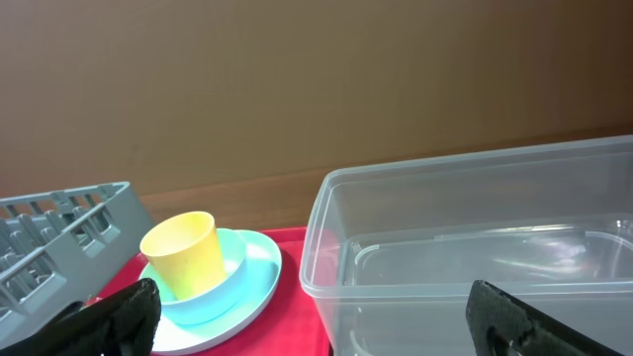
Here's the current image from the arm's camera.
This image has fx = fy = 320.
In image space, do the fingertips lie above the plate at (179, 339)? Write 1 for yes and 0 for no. 1
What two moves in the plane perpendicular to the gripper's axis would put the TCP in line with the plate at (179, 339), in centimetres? left 12.9 cm, then down 19.7 cm
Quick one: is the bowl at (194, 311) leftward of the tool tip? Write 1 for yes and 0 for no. 1
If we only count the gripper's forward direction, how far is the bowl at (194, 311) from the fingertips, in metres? 0.149 m
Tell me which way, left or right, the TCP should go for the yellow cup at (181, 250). left
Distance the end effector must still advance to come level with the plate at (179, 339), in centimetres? 14.0 cm
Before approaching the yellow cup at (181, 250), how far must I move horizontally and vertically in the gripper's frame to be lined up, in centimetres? left 12.4 cm, then down 11.5 cm
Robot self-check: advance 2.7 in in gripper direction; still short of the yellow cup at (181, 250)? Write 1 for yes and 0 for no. 1
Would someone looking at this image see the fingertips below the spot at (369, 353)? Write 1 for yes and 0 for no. 0
